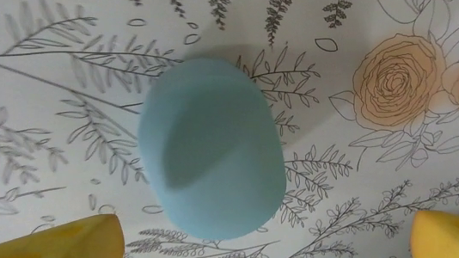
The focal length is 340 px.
So how far away from us is the light-blue pebble-shaped case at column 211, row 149 in this picture, in mm?
about 96 mm

Do you need to move left to be aligned with the light-blue pebble-shaped case? (Y/N)
Y

